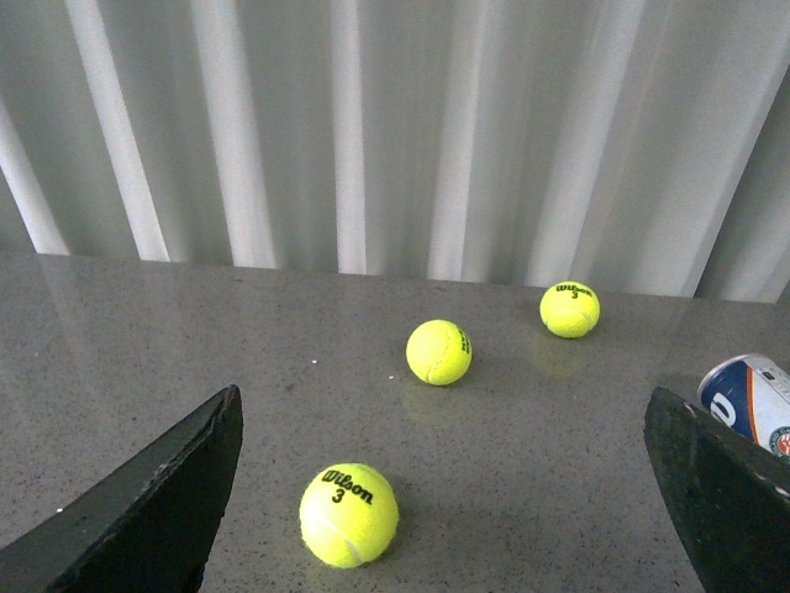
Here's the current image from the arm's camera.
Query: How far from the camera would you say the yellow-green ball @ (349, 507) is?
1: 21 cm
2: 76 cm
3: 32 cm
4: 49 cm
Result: 3
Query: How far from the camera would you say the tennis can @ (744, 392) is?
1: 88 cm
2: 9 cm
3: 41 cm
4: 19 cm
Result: 3
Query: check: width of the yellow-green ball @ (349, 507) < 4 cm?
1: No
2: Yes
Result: 1
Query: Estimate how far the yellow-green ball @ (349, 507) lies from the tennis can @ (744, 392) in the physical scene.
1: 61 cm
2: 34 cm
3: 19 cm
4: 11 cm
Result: 2
